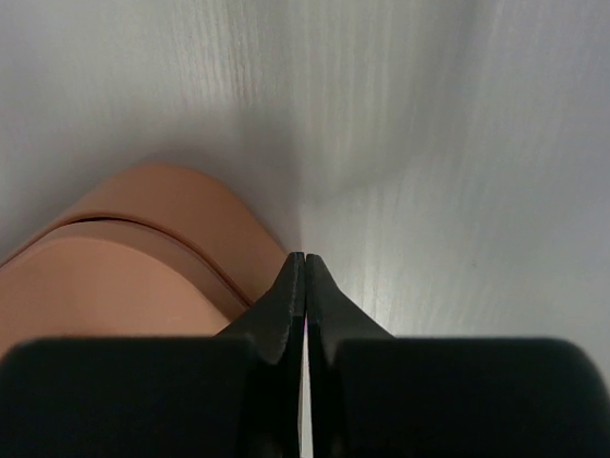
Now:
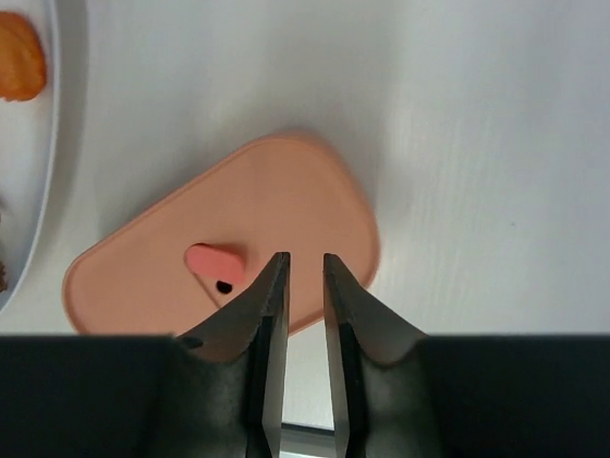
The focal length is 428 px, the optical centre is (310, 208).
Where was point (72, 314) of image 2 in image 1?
out of view
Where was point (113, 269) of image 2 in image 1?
out of view
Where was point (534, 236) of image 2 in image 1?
[503, 281]
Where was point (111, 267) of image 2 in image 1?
out of view
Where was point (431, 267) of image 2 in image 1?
hidden
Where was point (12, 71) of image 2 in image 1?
out of view
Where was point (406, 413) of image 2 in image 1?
on the gripper
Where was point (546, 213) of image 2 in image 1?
[523, 253]
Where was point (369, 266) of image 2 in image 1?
hidden
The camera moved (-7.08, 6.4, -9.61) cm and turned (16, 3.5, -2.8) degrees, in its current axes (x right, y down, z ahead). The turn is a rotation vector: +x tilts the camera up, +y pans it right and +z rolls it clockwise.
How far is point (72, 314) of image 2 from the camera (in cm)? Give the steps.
In image 1: out of view, so can't triangulate
Depth by eye ≈ 25.1 cm
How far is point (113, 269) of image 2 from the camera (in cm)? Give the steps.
In image 1: out of view, so can't triangulate
Depth by eye ≈ 24.4 cm
